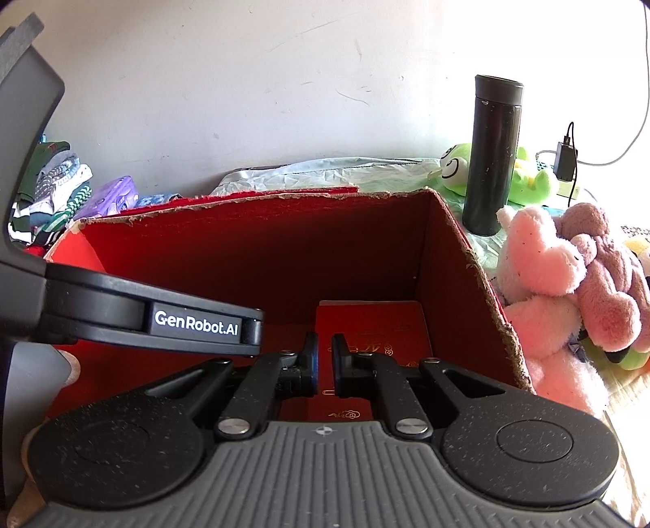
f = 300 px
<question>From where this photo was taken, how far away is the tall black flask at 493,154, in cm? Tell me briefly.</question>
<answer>The tall black flask at 493,154 has a depth from the camera of 31.7 centimeters.</answer>
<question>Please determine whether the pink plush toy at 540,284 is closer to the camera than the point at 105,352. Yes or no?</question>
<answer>Yes.</answer>
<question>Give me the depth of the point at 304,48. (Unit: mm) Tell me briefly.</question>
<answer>From the lens, the point at 304,48 is about 461 millimeters away.</answer>
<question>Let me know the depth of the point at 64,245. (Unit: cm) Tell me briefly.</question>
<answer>In camera coordinates, the point at 64,245 has a depth of 18.8 centimeters.</answer>
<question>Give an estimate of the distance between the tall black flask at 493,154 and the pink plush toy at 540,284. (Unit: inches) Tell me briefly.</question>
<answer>Straight-line distance, the tall black flask at 493,154 to the pink plush toy at 540,284: 8.1 inches.</answer>
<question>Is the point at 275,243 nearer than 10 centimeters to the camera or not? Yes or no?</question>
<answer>No.</answer>
